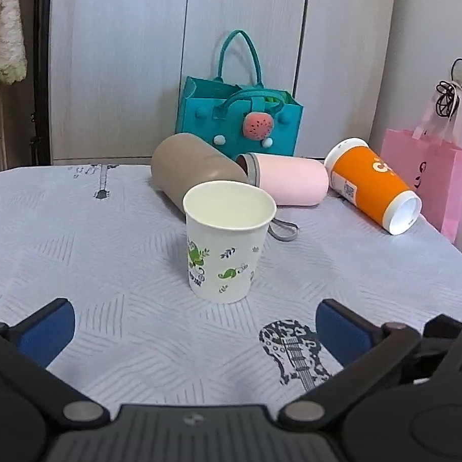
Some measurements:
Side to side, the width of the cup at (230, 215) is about 0.057m.
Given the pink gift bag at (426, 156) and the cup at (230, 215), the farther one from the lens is the pink gift bag.
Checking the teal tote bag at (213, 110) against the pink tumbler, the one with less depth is the pink tumbler.
